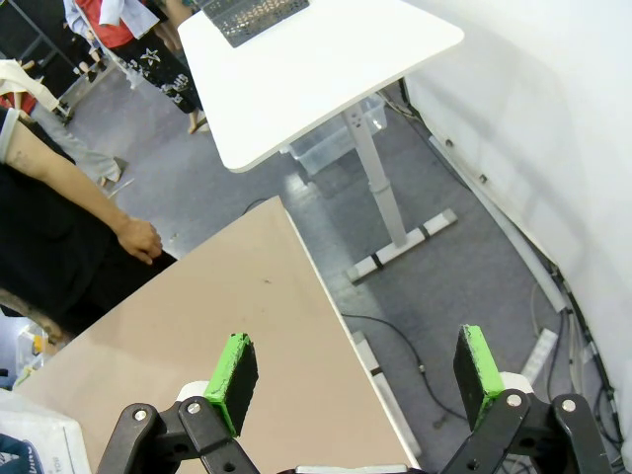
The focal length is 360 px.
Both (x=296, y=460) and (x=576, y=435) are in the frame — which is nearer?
(x=576, y=435)

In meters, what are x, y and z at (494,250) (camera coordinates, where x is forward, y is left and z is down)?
(1.451, -0.812, 0.013)

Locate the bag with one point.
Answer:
(35, 434)

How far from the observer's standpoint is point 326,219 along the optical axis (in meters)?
1.839

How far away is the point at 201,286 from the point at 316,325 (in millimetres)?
216

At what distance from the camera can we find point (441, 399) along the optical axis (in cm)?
125.8

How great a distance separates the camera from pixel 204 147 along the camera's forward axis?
2475 mm

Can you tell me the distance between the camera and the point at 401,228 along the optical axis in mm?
1495

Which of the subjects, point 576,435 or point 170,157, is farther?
point 170,157

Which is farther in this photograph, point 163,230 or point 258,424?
point 163,230

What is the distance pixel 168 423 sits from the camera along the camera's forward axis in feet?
0.276

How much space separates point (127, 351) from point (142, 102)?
3.730 m

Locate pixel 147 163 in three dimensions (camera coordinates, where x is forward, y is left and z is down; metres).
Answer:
(2.733, 1.346, -0.696)

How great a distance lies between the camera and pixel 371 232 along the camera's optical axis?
1708 mm

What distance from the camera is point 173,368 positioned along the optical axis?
513 millimetres

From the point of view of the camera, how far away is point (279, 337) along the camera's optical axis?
0.468 meters

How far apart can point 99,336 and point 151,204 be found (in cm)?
201.9

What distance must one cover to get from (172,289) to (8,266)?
0.379 meters
